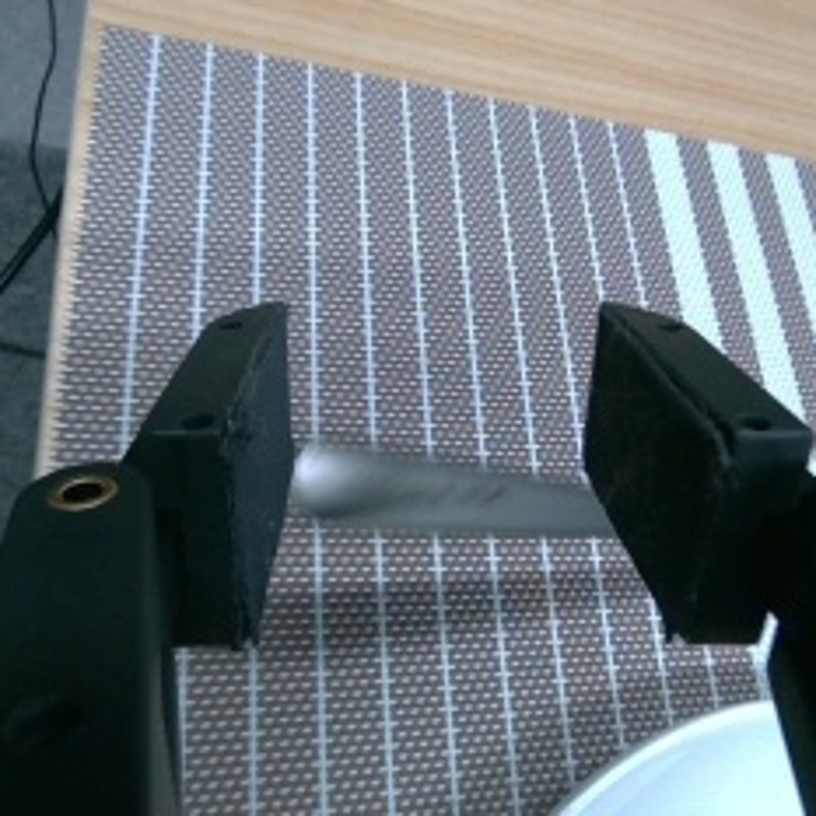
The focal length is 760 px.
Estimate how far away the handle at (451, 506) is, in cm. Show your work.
True size ≈ 1.5 cm
Endpoints: (447, 534), (457, 468)
Size in pixels = √((457 − 447)² + (534 − 468)²) = 67 px
Distance from the camera = focal length × true size / size in pixels = 760 × 1.5 / 67 = 17.0 cm
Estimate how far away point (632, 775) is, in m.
0.141
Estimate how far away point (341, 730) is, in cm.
14.7
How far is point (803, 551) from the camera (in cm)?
7.6
